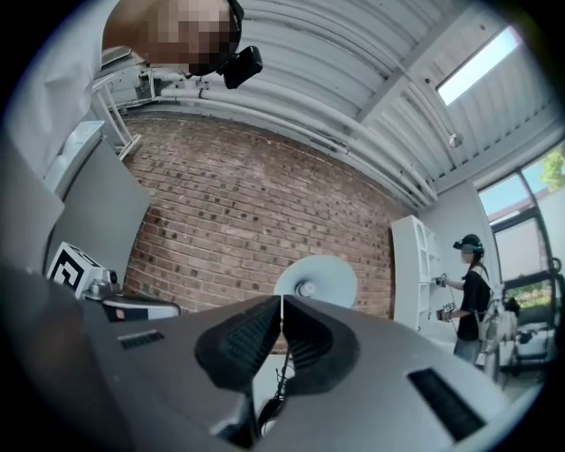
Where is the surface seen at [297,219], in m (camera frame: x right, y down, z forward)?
(0.100, -0.061, 0.951)

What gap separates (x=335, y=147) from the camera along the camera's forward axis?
3.926 feet

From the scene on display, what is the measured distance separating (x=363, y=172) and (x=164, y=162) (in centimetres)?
202.9

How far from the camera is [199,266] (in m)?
0.671

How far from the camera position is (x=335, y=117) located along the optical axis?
91.1 centimetres

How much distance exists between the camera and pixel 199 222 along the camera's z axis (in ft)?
2.424

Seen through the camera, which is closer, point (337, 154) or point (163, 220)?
point (163, 220)

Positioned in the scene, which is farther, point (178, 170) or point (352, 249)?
point (352, 249)

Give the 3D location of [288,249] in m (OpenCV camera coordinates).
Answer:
(0.033, 0.142, 0.867)

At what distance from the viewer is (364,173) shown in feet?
4.768

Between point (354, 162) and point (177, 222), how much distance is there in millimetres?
1801

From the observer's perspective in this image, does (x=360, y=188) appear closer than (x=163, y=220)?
No

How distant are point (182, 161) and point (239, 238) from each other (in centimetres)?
74.5

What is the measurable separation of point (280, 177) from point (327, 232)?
0.576 meters

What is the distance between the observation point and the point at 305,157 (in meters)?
1.182

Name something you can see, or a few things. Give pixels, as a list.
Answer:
- shade [316, 282]

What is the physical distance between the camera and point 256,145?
1.050 m

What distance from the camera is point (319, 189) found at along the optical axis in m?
1.108
